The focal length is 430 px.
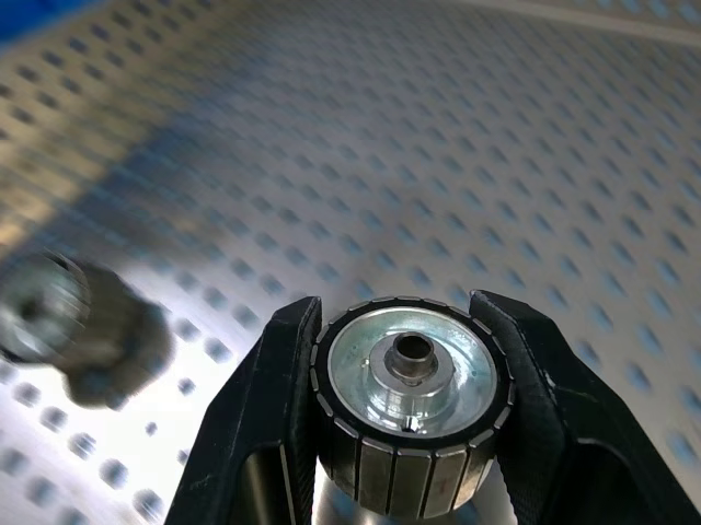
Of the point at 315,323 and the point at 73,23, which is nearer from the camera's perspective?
the point at 315,323

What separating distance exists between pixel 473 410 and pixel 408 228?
106 millimetres

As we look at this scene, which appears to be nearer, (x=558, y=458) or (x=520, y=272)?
(x=558, y=458)

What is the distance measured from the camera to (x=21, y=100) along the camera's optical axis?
0.23 meters

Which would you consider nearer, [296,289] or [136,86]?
[296,289]

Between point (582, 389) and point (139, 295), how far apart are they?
150 millimetres

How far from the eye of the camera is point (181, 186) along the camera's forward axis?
19.5 centimetres

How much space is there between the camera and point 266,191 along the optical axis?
190 millimetres

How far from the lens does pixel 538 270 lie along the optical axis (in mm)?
160

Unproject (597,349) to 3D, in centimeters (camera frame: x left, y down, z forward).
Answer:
(-8.3, 2.8, 14.1)

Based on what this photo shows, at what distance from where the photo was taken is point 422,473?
6.7 cm

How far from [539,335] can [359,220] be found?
11.0 centimetres

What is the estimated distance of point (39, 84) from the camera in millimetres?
231

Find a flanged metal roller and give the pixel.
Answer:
(411,385)

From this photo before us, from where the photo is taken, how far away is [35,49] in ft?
0.80

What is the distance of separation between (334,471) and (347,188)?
0.13 m

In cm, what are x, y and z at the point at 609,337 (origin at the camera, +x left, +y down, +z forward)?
(-8.8, 2.5, 14.3)

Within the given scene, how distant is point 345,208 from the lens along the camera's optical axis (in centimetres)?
18.0
